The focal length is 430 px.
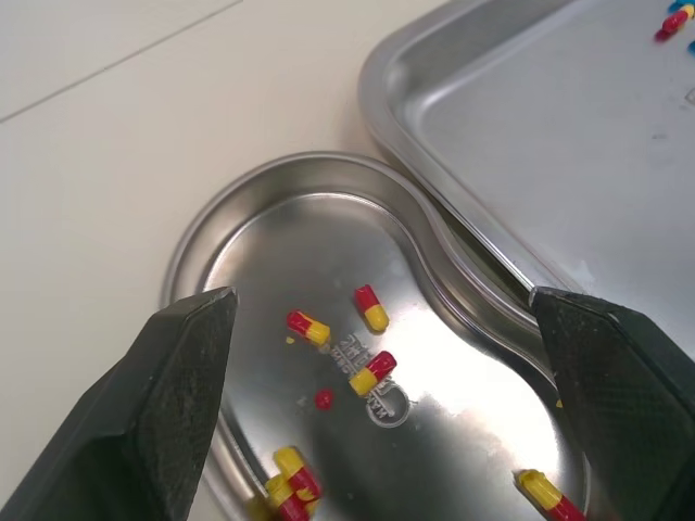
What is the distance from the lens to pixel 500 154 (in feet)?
0.65

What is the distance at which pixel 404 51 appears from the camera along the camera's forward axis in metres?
0.20

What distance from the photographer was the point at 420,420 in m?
0.15

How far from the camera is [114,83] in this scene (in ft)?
0.79

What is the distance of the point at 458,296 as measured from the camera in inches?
6.27

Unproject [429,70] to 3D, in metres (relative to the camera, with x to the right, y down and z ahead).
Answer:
(0.038, -0.092, 0.205)

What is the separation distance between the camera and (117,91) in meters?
0.24

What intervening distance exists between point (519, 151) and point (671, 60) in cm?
10.0

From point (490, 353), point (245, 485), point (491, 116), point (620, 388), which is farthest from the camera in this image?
point (491, 116)

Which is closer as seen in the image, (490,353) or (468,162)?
(490,353)

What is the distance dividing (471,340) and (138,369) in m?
0.12

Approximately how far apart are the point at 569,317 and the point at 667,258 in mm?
120

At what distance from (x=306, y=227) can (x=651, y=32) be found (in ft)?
0.69

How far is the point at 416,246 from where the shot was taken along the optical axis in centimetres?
17.2

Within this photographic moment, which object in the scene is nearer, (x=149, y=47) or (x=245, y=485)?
(x=245, y=485)

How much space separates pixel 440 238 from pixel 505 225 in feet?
0.14

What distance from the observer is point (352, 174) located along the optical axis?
0.18 m

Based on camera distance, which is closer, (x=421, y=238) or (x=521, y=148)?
(x=421, y=238)

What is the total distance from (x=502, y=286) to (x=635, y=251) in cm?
6.6

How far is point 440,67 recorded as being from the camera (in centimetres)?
20.8

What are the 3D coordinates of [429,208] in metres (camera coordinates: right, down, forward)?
(0.030, -0.020, 0.164)

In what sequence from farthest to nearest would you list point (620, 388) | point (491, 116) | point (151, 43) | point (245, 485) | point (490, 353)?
point (151, 43), point (491, 116), point (490, 353), point (245, 485), point (620, 388)

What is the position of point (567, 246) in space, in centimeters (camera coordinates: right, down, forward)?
(9.1, -0.6, 17.7)
